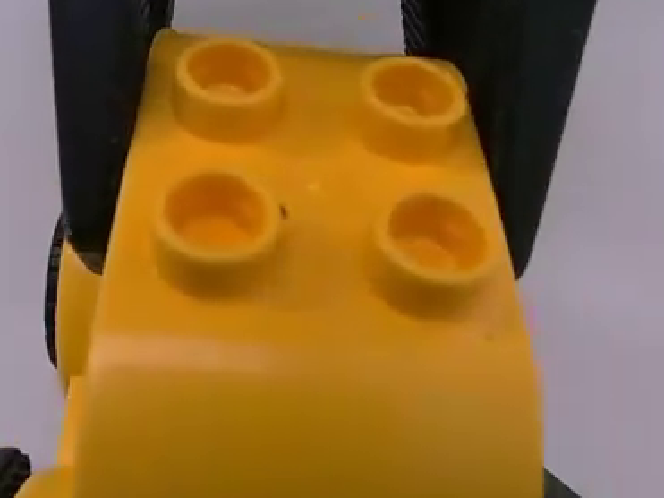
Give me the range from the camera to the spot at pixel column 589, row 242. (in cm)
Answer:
That's 14.6 centimetres.
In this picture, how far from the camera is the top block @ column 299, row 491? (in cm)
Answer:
It's roughly 5.0 centimetres from the lens.
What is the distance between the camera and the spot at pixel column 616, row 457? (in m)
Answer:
The depth is 0.120 metres.
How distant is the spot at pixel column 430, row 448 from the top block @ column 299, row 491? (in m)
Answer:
0.010 metres
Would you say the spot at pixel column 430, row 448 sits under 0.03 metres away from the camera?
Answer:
No.
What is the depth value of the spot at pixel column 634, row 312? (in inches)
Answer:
Maybe 5.4 inches.
